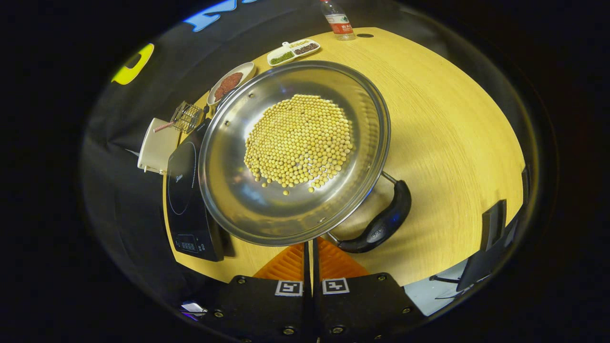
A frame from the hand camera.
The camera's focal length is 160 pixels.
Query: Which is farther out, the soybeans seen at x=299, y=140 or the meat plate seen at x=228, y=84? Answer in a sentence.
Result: The meat plate is more distant.
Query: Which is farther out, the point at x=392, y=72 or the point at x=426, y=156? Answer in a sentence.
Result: The point at x=392, y=72 is more distant.
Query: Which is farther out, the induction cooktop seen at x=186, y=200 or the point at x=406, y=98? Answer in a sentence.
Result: The induction cooktop seen at x=186, y=200 is more distant.
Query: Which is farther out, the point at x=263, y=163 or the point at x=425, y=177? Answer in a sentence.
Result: The point at x=263, y=163 is more distant.
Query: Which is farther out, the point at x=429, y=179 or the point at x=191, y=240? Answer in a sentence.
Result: The point at x=191, y=240 is more distant.
